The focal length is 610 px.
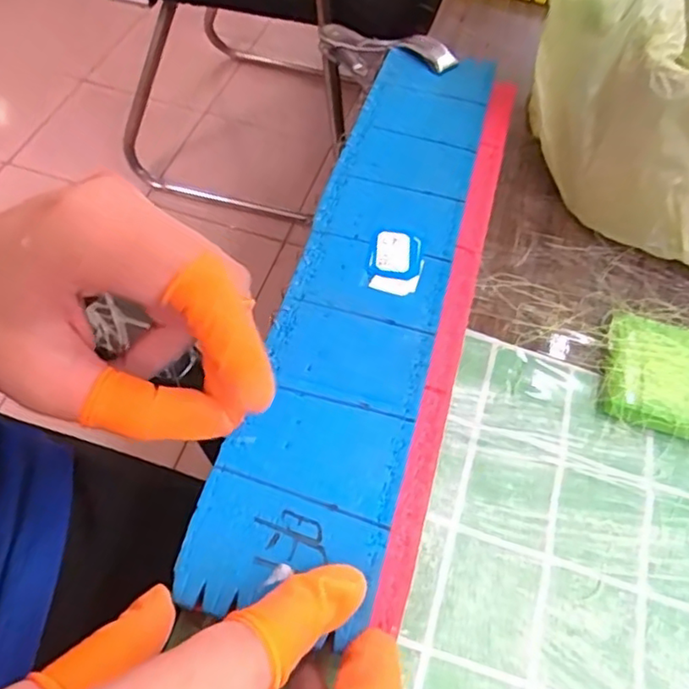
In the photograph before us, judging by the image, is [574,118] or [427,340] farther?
[574,118]

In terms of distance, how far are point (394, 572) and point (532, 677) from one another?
62 millimetres

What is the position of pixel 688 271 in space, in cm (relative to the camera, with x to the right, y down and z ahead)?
(19.0, -4.0, 33.9)

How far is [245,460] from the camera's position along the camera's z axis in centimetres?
23.5

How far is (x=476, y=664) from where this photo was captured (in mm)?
223

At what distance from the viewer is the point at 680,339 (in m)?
0.302

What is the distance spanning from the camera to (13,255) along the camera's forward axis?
19.5 cm

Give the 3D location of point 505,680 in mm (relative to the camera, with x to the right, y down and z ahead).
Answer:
(58, 121, 221)

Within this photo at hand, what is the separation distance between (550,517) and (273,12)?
3.136 ft

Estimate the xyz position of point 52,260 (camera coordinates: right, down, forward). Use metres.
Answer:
(-0.092, -0.027, 0.194)

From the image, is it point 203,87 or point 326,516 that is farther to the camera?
point 203,87

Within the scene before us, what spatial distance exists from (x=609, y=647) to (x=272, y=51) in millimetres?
1681

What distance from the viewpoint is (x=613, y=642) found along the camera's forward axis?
9.20 inches

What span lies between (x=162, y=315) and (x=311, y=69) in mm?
1524

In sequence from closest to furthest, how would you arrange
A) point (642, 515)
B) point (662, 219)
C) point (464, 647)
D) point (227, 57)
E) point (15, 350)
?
1. point (15, 350)
2. point (464, 647)
3. point (642, 515)
4. point (662, 219)
5. point (227, 57)

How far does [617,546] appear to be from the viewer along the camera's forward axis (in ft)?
0.833

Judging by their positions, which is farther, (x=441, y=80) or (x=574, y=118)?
(x=441, y=80)

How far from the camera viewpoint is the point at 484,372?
0.296 m

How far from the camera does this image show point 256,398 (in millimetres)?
219

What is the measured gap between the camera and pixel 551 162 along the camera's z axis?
1.176ft

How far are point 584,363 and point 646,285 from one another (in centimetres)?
7.3

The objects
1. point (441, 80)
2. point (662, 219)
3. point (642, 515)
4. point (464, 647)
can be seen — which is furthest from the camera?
point (441, 80)

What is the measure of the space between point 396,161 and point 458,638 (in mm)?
238
